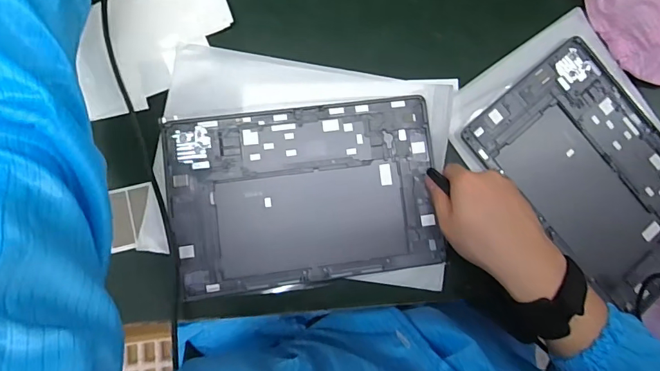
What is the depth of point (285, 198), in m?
0.423
